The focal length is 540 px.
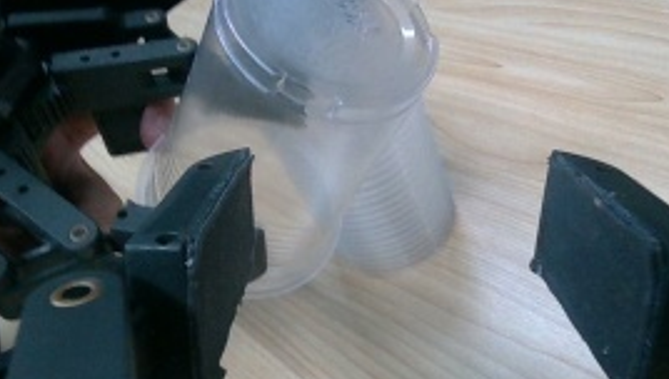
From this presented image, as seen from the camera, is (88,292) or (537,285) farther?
(537,285)

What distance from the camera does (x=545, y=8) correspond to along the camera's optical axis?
1.238 feet

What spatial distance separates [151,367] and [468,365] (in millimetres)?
184

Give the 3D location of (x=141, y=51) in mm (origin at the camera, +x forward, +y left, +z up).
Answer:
(189, 68, 49)

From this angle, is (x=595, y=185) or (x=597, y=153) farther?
(x=597, y=153)

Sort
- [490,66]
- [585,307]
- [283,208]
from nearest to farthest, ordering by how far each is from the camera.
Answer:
1. [585,307]
2. [283,208]
3. [490,66]

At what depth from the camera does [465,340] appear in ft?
0.786

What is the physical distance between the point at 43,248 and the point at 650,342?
0.142 meters

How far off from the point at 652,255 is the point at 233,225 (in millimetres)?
62

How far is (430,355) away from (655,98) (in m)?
0.188

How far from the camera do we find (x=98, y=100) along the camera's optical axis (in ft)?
0.630

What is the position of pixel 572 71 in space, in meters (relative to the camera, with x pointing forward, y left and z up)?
(0.326, -0.146, 0.073)

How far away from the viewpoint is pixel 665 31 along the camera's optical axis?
0.322 meters

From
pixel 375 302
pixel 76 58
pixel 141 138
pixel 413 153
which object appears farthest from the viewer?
pixel 375 302

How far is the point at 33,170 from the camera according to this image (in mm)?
181

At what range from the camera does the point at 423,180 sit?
0.244 m

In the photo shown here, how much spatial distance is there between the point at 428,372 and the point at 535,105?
171mm

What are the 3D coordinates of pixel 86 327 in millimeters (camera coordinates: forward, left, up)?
(62, 28, -16)

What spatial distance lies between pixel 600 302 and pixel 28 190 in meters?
0.147

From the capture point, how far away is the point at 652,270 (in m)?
0.070

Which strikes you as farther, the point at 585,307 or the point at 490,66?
the point at 490,66

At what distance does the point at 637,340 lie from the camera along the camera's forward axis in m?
0.074

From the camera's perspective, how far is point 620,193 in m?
0.083
